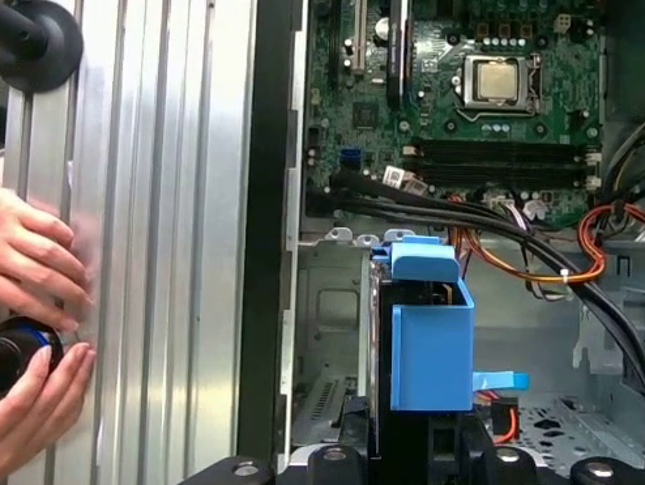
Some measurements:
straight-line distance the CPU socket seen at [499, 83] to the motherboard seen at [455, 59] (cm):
4
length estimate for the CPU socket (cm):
6
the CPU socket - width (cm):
5
